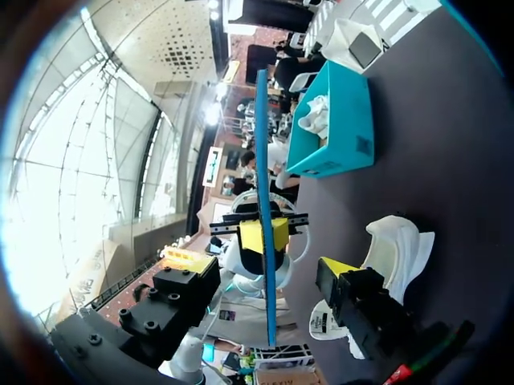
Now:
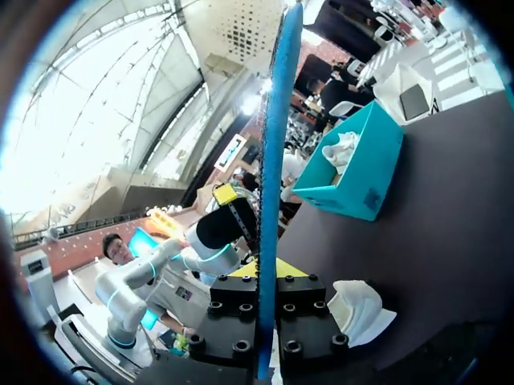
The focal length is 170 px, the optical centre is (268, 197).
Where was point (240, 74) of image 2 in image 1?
[192, 90]
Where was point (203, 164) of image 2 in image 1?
[192, 187]
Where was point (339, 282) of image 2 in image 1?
[371, 224]
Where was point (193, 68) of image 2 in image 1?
[146, 103]
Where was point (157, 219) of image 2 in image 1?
[172, 256]
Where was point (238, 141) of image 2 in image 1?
[216, 153]
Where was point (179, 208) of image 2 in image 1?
[187, 237]
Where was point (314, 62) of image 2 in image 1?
[256, 51]
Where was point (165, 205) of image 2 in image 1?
[173, 241]
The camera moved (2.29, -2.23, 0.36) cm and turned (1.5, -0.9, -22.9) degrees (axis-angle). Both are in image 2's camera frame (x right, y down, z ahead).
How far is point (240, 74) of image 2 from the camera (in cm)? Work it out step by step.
Match in image 1: (192, 90)
Lens distortion: too large to triangulate
Depth ~ 497.8 cm
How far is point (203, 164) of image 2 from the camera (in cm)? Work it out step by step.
Match in image 1: (192, 187)
Lens distortion: too large to triangulate
Depth ~ 693.7 cm
